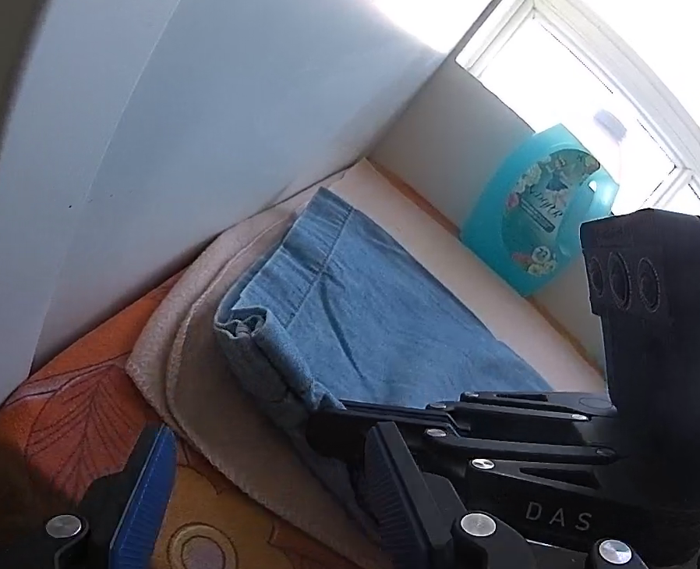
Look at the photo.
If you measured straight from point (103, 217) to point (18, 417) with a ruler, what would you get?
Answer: 2.5in
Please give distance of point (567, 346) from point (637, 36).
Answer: 39.7in
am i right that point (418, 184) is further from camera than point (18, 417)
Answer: yes
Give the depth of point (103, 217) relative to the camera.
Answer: 4.6in
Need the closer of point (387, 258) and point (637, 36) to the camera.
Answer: point (387, 258)
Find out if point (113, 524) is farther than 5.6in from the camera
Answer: no
